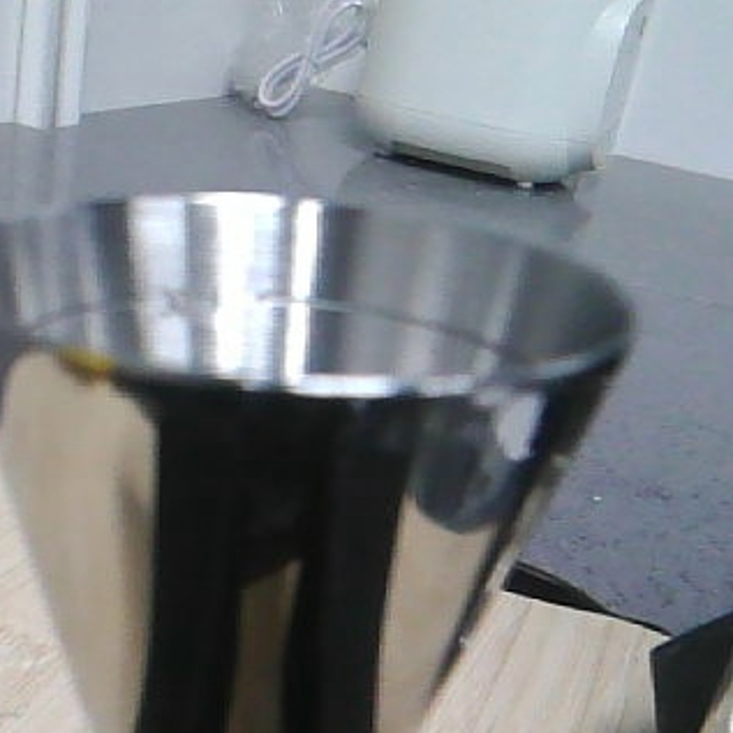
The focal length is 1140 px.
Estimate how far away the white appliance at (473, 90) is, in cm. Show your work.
Actual span: about 20.8 cm
Edge pixels: (359, 90), (625, 90)
Apparent span = 625 - 359 = 266 px
Depth = focal length * actual span / apparent span = 1140 * 20.8 / 266 = 89.1 cm
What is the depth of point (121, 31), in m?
0.913
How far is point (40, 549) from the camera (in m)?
0.075
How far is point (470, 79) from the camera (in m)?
0.885
